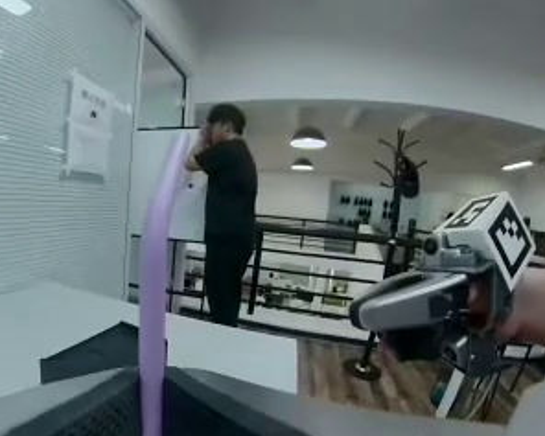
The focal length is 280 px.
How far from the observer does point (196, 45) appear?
2.533m

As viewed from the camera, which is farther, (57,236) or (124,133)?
(124,133)

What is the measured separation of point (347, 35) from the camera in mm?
2576

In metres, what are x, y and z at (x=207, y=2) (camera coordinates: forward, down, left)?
(2.541, -2.278, 0.478)

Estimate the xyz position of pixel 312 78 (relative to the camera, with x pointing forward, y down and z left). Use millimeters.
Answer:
(2601, -1270, -428)

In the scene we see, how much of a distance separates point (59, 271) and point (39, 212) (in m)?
0.308

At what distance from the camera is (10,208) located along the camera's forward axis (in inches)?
26.86

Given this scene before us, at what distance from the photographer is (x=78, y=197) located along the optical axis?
106.9 cm

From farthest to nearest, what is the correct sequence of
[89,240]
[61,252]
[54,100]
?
[89,240] → [61,252] → [54,100]

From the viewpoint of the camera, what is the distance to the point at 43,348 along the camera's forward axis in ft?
1.505

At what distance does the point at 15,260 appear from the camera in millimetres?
711

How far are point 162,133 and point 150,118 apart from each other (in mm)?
228

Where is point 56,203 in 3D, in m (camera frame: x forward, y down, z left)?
(0.927, -0.077, 0.891)

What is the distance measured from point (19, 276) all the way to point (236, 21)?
298.4 cm

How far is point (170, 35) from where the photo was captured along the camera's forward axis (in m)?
1.960

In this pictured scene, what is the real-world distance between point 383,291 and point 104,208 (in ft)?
4.649

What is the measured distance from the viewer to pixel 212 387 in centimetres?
9.1

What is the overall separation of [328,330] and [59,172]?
2578 mm

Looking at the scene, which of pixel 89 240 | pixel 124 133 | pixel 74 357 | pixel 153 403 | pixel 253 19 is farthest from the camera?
pixel 253 19

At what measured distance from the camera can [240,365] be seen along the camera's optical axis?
646mm

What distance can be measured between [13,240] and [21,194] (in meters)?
0.184

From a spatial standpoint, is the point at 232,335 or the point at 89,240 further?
the point at 89,240

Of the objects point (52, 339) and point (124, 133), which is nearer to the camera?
point (52, 339)
